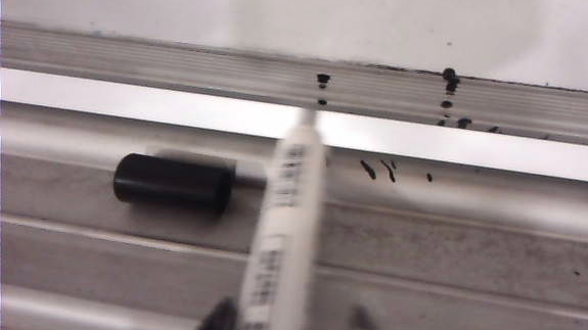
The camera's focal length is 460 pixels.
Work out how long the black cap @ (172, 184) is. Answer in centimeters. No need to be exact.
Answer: about 4 centimeters
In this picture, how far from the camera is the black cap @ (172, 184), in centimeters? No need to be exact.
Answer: about 15 centimeters
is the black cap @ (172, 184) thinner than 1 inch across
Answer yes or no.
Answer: yes
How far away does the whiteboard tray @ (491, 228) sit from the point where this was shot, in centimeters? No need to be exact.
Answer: about 14 centimeters
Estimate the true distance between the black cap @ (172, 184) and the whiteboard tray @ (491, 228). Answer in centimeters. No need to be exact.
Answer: about 10 centimeters
